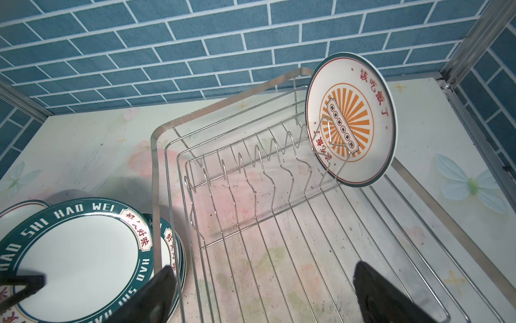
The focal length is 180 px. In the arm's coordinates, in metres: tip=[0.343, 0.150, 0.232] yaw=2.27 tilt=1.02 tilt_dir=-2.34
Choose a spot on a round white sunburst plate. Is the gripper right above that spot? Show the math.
Round white sunburst plate: pixel (348, 85)
Where the gripper would land: (284, 282)
Error right in the picture ≈ 0.109 m
Error up in the picture ≈ 0.210 m
Picture right, in the arm's axes = (cos(yaw), sin(yaw)) = (cos(2.27), sin(2.27)) = (-0.644, 0.765)
Picture up, in the arm's axes = (-sin(yaw), cos(yaw)) = (-0.765, -0.644)
Move = error right · picture right + error up · picture up = 0.109 · (-0.644, 0.765) + 0.210 · (-0.765, -0.644) = (-0.231, -0.052) m
Goal = tip + move = (0.343, 0.150) + (-0.231, -0.052) = (0.112, 0.098) m
Length of the move = √((-0.231)² + (-0.052)²) = 0.237 m
Lined up (within 0.02 m)? 0.237 ≥ 0.02, so no
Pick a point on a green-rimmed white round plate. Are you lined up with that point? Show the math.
Green-rimmed white round plate: pixel (85, 241)
Where the gripper would land: (284, 282)
Error right in the picture ≈ -0.279 m
Error up in the picture ≈ 0.048 m
Picture right, in the arm's axes = (cos(yaw), sin(yaw)) = (cos(2.27), sin(2.27)) = (-0.644, 0.765)
Picture up, in the arm's axes = (-sin(yaw), cos(yaw)) = (-0.765, -0.644)
Move = error right · picture right + error up · picture up = -0.279 · (-0.644, 0.765) + 0.048 · (-0.765, -0.644) = (0.143, -0.244) m
Goal = tip + move = (0.343, 0.150) + (0.143, -0.244) = (0.486, -0.094) m
Length of the move = √(0.143² + (-0.244)²) = 0.283 m
Lined up (within 0.02 m)? 0.283 ≥ 0.02, so no
